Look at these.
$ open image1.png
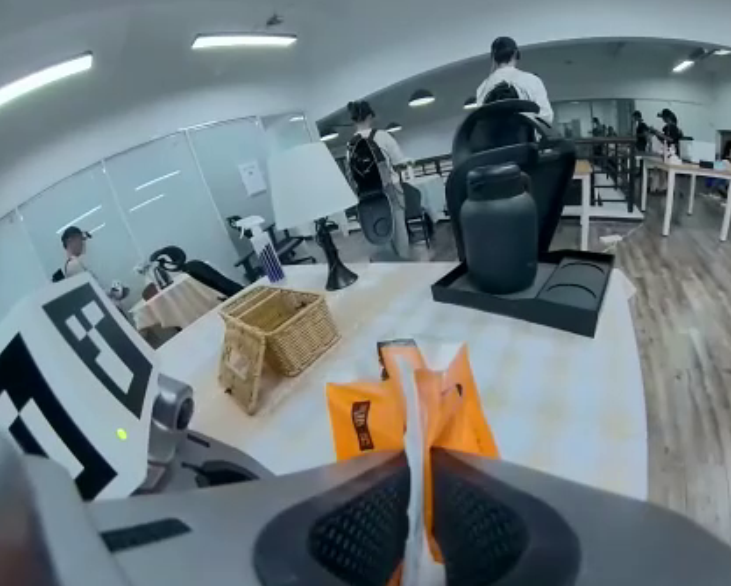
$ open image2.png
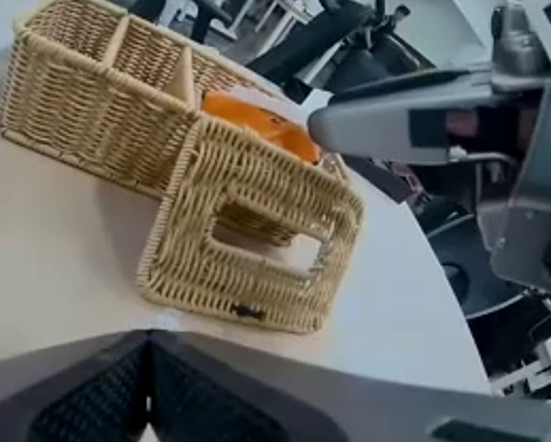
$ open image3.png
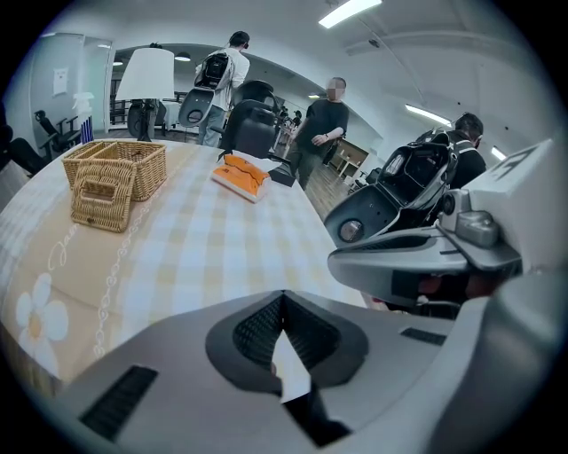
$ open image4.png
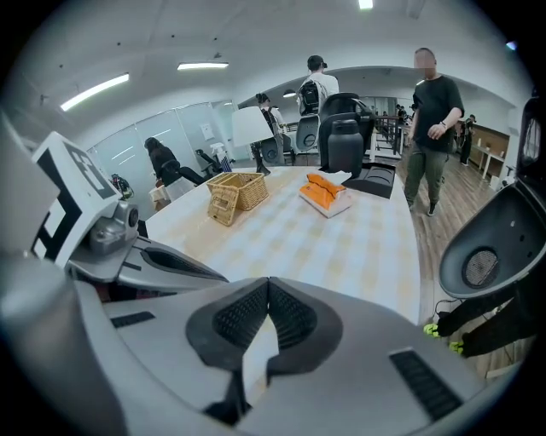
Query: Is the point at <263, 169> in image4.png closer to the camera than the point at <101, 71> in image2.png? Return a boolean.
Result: False
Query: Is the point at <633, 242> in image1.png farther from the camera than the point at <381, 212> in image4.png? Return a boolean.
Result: True
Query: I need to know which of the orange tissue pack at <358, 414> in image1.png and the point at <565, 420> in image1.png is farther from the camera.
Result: The point at <565, 420> in image1.png
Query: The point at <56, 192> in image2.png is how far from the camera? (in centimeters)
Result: 18.5 cm
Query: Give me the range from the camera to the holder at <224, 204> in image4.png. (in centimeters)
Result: 42.6 cm
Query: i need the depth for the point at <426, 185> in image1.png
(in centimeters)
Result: 293.8 cm
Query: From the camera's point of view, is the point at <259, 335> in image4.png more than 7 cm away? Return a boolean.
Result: True
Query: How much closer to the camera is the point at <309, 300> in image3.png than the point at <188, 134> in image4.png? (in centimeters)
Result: 272.9 cm
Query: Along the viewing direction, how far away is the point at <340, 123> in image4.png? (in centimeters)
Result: 36.2 cm
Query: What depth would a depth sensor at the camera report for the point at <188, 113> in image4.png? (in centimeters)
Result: 263.2 cm
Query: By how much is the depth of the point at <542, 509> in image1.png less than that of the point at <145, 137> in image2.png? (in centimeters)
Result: 15.8 cm
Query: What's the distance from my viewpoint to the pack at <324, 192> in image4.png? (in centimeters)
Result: 34.5 cm
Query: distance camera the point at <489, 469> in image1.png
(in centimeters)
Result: 7.1 cm
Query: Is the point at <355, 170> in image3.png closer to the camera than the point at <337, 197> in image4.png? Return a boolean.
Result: False
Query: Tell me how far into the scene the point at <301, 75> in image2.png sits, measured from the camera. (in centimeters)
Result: 67.0 cm
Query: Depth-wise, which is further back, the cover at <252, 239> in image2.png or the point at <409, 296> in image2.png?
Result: The point at <409, 296> in image2.png
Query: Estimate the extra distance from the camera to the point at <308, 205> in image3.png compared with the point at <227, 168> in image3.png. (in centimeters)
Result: 13.5 cm
